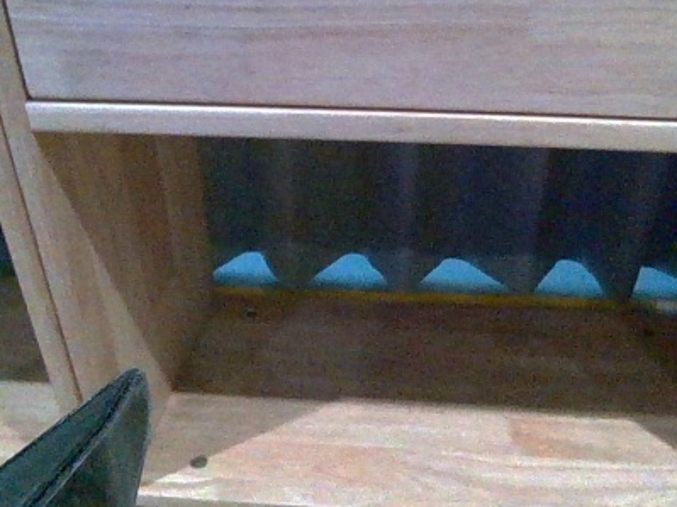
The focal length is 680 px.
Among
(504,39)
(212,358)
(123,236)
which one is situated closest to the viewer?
(504,39)

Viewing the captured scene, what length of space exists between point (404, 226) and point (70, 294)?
1.364ft

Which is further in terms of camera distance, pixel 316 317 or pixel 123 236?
pixel 316 317

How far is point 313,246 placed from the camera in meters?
0.822

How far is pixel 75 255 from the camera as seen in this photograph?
47.8 cm

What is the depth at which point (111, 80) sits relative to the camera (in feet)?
1.244

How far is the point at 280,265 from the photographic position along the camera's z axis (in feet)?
2.741

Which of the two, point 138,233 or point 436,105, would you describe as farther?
point 138,233

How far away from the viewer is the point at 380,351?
2.521 feet

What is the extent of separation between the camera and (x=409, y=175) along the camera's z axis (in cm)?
76.6

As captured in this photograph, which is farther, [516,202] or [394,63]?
[516,202]

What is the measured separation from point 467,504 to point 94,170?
1.334 ft

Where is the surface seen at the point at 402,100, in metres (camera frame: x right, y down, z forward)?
(0.035, -0.083, 0.366)

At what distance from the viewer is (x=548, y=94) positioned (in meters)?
0.356

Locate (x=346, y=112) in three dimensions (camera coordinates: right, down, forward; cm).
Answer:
(0.5, -7.7, 37.1)

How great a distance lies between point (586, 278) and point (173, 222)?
1.637ft

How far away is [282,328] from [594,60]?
0.542 meters

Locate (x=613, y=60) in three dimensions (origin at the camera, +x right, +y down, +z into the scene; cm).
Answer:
(14.3, -10.0, 34.2)

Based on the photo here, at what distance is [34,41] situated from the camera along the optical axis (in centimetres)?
37.1

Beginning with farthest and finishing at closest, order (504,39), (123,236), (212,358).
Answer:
(212,358), (123,236), (504,39)

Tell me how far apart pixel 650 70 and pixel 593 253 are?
476 millimetres

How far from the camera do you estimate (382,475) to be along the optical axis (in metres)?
0.607

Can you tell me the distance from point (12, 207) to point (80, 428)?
392 mm
